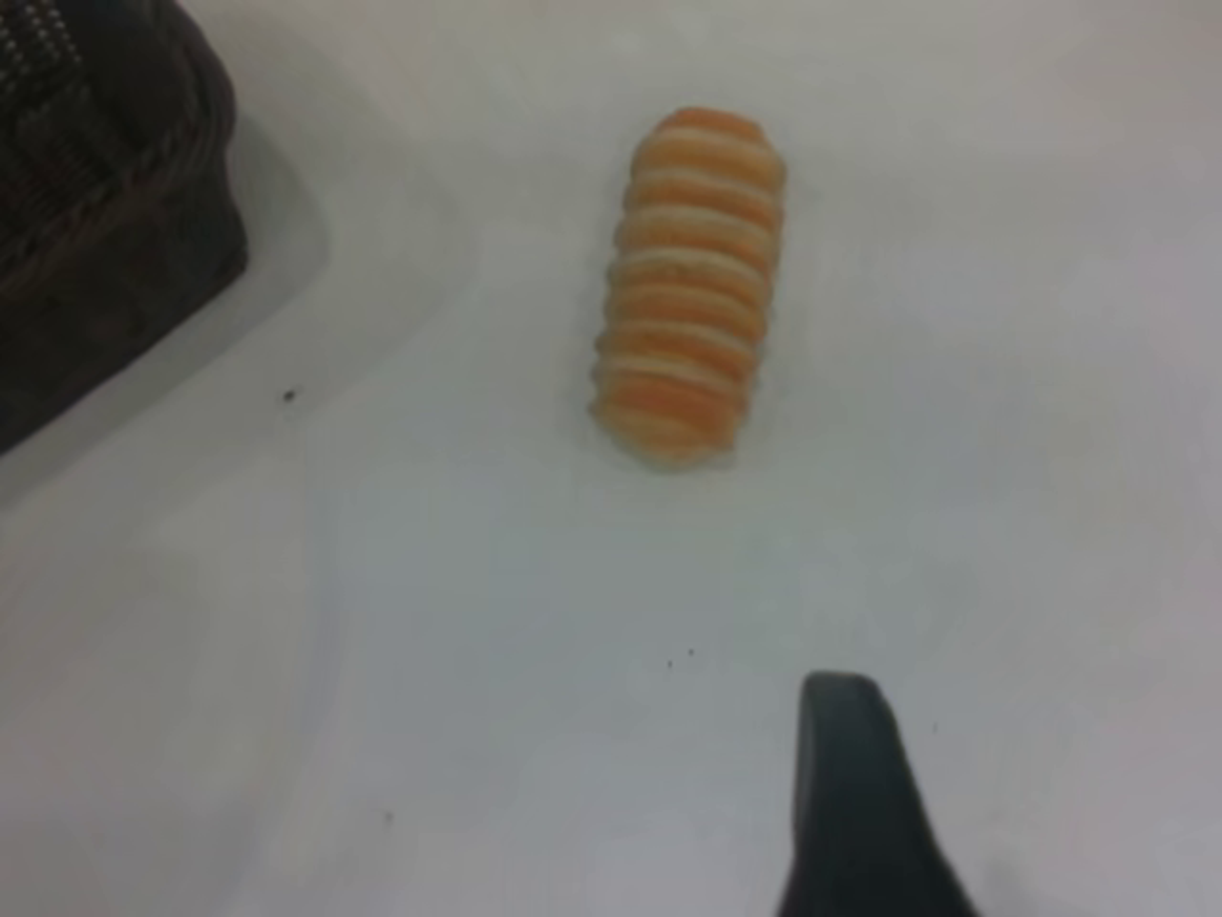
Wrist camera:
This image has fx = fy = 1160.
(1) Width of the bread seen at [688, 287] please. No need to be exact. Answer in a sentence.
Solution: The bread seen at [688, 287] measures 6 cm across.
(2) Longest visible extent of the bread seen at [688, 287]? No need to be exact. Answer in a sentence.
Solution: At full length, the bread seen at [688, 287] measures close to 14 cm.
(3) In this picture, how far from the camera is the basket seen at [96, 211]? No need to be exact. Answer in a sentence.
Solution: The camera depth at the basket seen at [96, 211] is 40 cm.
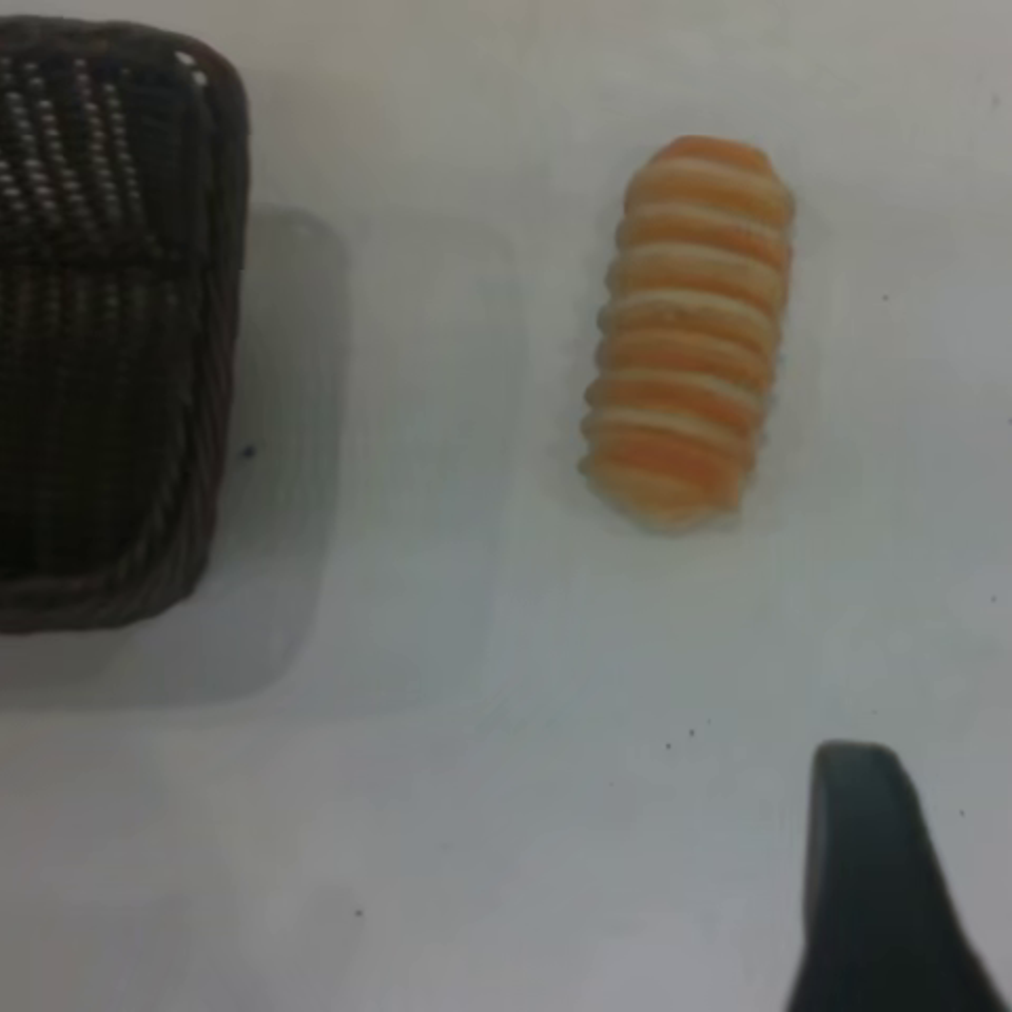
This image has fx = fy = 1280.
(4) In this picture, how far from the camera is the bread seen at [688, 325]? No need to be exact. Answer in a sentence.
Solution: The camera depth at the bread seen at [688, 325] is 43 cm.
